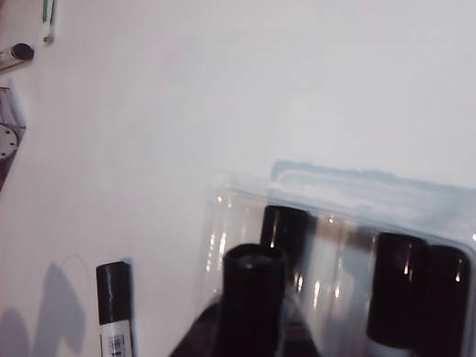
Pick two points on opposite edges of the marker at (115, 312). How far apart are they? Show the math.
True span: about 1.6 cm
Opposite edges: (99, 314), (130, 312)
Apparent span = sqrt((130 - 99)^2 + (314 - 312)^2) = 31 px
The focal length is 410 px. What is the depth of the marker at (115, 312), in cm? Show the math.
Depth = focal length * true span / apparent span = 410 * 1.6 / 31 = 21.2 cm
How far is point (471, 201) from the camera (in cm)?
12.8
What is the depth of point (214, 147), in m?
0.21
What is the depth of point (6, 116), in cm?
36.5
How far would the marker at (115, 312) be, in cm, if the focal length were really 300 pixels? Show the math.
Depth = focal length * true span / apparent span = 300 * 1.6 / 31 = 15.5 cm
